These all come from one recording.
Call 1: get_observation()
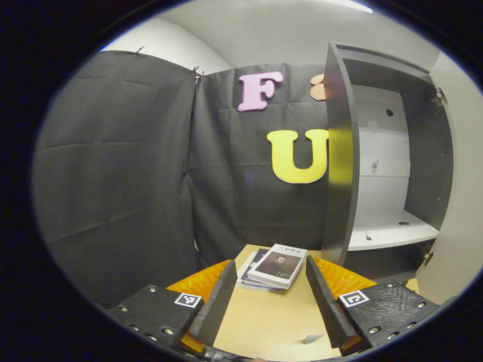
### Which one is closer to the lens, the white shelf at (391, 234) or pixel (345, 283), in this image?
Pixel (345, 283).

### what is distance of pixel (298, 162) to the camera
Approximately 0.829 m.

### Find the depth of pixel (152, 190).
Approximately 0.779 m.

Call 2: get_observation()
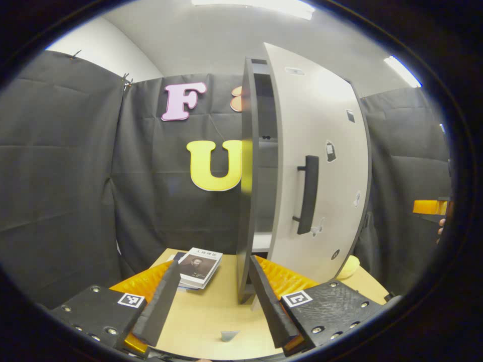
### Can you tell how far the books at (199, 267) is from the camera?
Approximately 0.597 m.

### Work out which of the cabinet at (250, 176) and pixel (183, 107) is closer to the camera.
The cabinet at (250, 176).

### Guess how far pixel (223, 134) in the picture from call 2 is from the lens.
Approximately 0.949 m.

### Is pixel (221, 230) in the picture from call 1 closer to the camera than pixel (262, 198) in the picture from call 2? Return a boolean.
False

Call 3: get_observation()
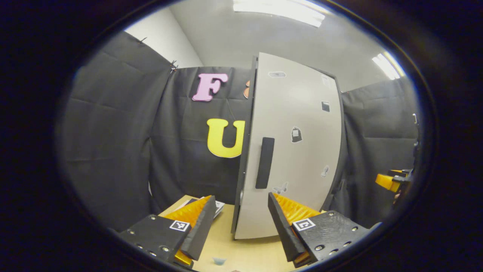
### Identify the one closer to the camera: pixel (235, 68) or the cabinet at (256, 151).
The cabinet at (256, 151).

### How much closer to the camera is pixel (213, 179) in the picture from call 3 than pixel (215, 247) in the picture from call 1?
0.141 m.

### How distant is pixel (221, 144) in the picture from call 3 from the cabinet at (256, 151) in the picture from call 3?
Approximately 0.587 m.

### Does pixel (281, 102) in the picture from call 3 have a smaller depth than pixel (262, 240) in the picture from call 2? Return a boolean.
True

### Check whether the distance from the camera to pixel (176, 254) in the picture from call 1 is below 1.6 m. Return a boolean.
True

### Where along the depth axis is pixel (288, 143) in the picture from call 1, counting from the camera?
Approximately 0.836 m.

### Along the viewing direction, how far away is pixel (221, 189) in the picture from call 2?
Approximately 0.907 m.

